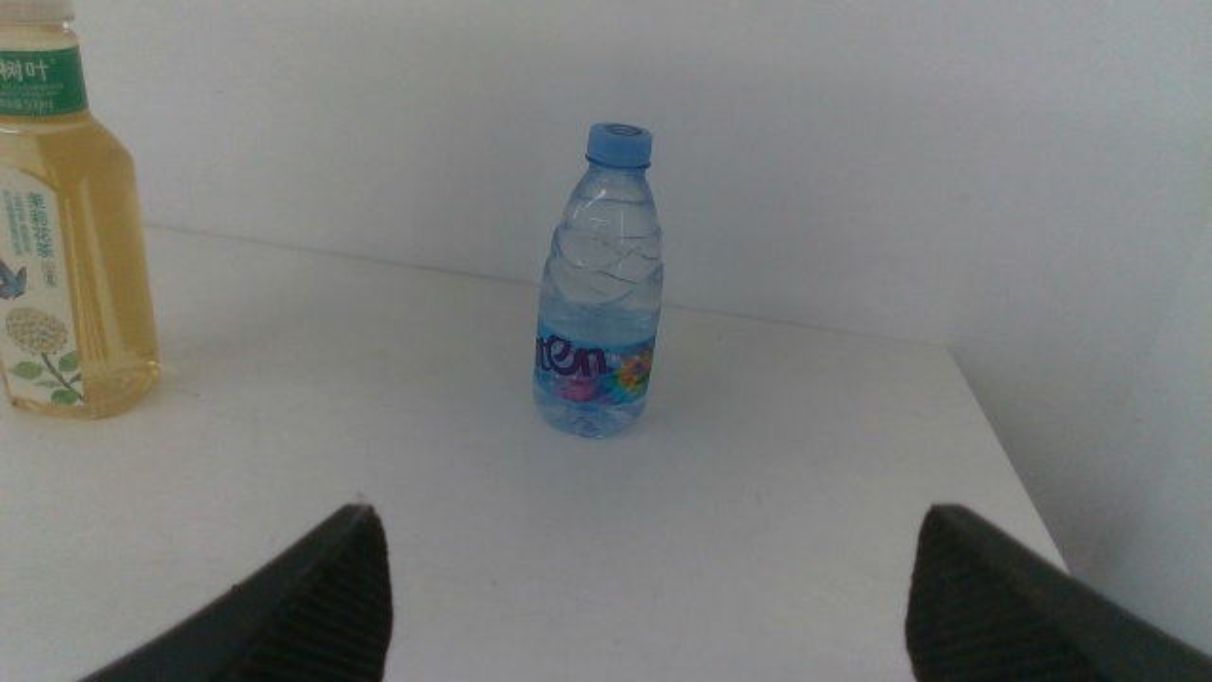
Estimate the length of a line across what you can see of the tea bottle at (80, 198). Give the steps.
Actual size: about 17.3 cm
Edges: (80, 53), (80, 417)
Size in the image = 417 - 53 = 364 px
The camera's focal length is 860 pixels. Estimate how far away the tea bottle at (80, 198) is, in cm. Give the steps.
Distance = focal length * actual size / size in the image = 860 * 17.3 / 364 = 40.9 cm
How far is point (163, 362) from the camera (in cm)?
48.5
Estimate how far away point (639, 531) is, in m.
0.412
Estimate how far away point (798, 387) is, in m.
0.567
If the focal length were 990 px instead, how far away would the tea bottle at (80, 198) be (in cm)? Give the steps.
Distance = focal length * actual size / size in the image = 990 * 17.3 / 364 = 47.1 cm
